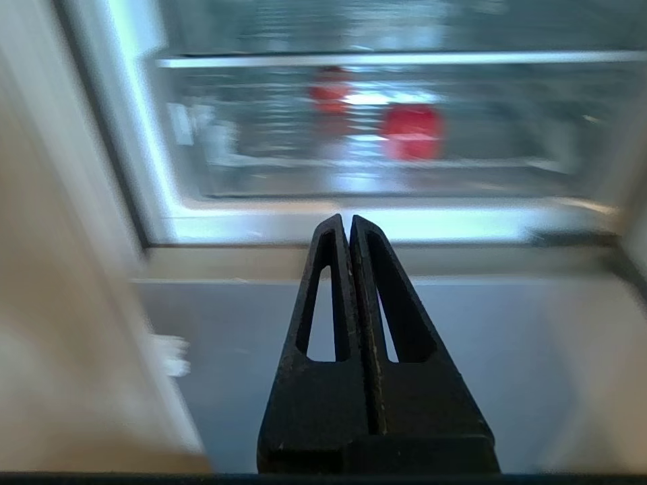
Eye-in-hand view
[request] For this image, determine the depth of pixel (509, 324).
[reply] 54.2 centimetres
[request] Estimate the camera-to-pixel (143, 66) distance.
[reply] 41.6 centimetres
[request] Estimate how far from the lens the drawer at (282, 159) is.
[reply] 51.6 centimetres
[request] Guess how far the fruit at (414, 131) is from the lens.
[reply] 51.0 centimetres
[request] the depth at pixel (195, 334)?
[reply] 55.6 centimetres
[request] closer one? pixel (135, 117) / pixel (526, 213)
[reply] pixel (135, 117)
